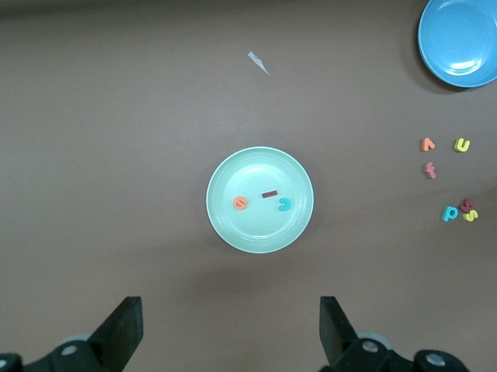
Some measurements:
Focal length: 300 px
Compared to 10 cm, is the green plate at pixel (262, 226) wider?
Yes
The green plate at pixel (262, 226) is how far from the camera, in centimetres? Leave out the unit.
57.6
